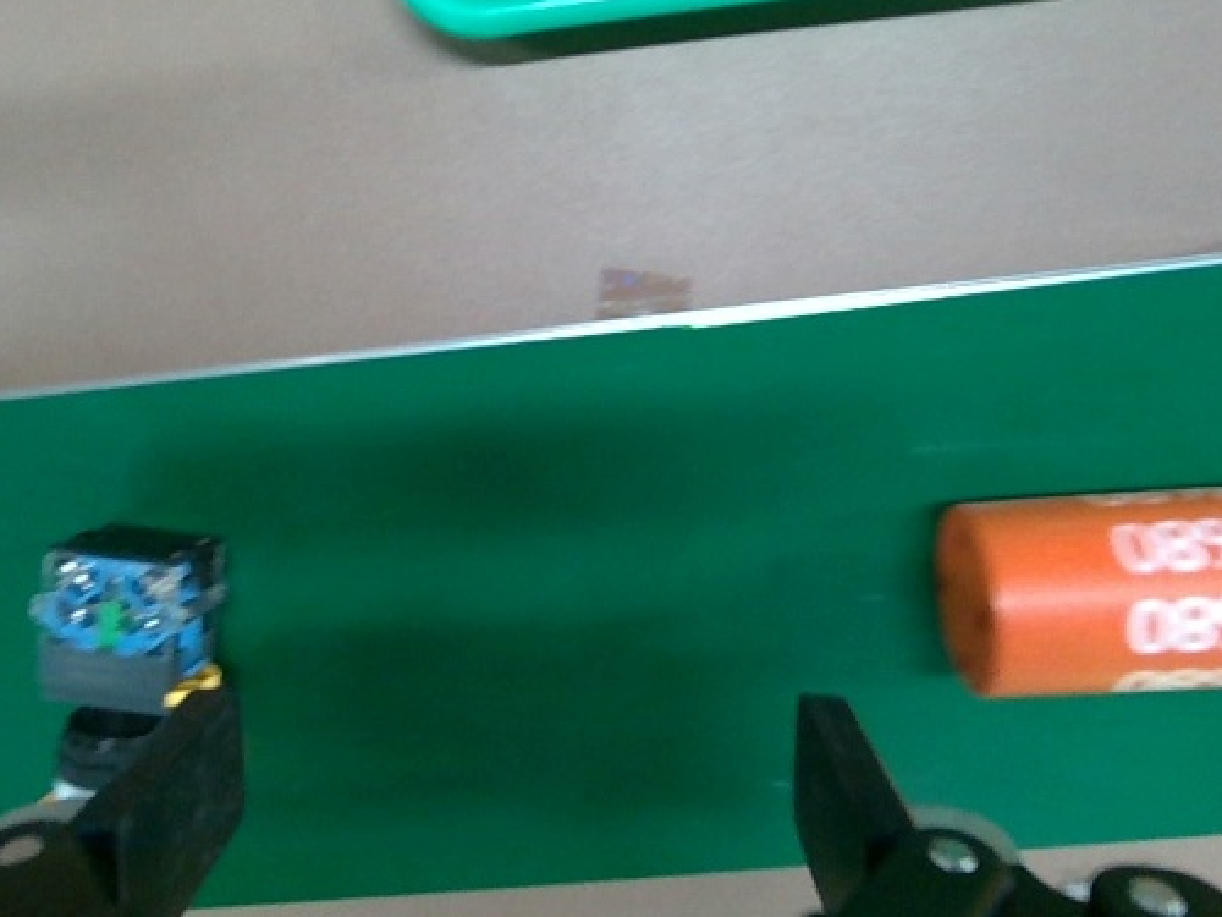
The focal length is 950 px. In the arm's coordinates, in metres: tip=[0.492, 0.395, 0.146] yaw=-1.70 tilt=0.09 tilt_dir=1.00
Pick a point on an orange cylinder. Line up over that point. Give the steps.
Orange cylinder: pixel (1152, 590)
Going straight down, the gripper lands at: (571, 576)
Error right in the picture ≈ 0.133 m
Error up in the picture ≈ 0.006 m
Picture right, in the arm's axes = (cos(yaw), sin(yaw)) = (cos(-1.70), sin(-1.70)) = (-0.129, -0.992)
Picture up, in the arm's axes = (-sin(yaw), cos(yaw)) = (0.992, -0.129)
Move = error right × picture right + error up × picture up = 0.133 × (-0.129, -0.992) + 0.006 × (0.992, -0.129) = (-0.011, -0.133) m
Target = tip + move = (0.492, 0.395) + (-0.011, -0.133) = (0.481, 0.262) m
Length of the move = √((-0.011)² + (-0.133)²) = 0.133 m
Already lined up (within 0.02 m)? 0.133 ≥ 0.02, so no
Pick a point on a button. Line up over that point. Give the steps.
Button: pixel (128, 629)
Going straight down, the gripper lands at: (571, 576)
Error right in the picture ≈ -0.106 m
Error up in the picture ≈ -0.008 m
Picture right, in the arm's axes = (cos(yaw), sin(yaw)) = (cos(-1.70), sin(-1.70)) = (-0.129, -0.992)
Picture up, in the arm's axes = (-sin(yaw), cos(yaw)) = (0.992, -0.129)
Move = error right × picture right + error up × picture up = -0.106 × (-0.129, -0.992) + (-0.008) × (0.992, -0.129) = (0.006, 0.106) m
Target = tip + move = (0.492, 0.395) + (0.006, 0.106) = (0.498, 0.501) m
Length of the move = √(0.006² + 0.106²) = 0.106 m
Already lined up (within 0.02 m)? 0.106 ≥ 0.02, so no
